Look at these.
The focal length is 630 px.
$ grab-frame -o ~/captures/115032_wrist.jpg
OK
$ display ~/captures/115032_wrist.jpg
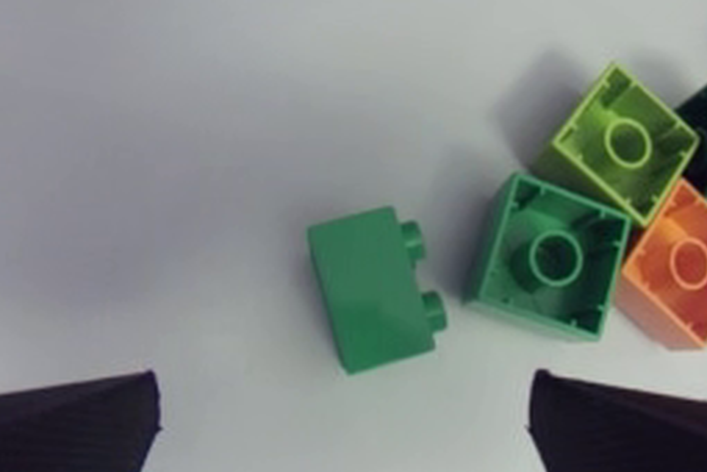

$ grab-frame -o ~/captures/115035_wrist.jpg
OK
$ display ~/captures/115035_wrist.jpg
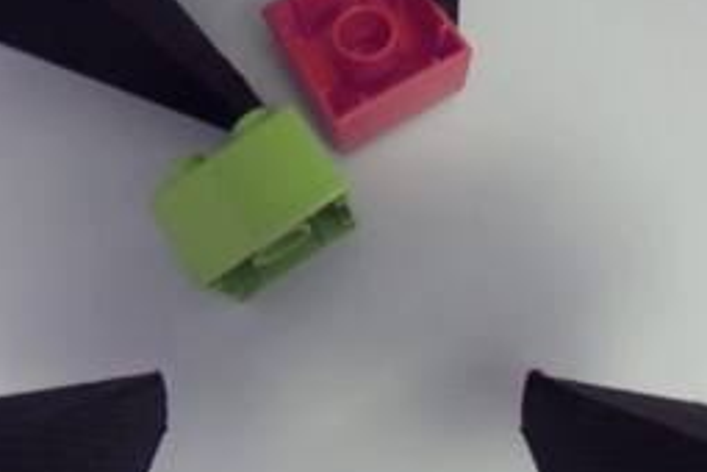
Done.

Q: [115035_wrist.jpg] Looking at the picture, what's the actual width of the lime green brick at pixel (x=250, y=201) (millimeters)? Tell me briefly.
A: About 32 mm.
